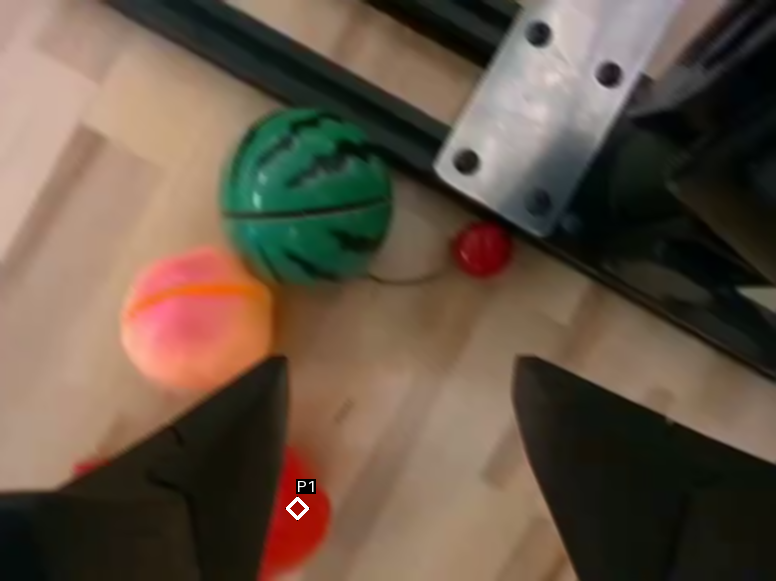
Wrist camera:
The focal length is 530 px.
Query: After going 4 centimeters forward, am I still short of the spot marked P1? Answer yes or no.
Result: yes
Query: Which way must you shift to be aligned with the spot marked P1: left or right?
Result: left
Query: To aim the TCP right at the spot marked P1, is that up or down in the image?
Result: down
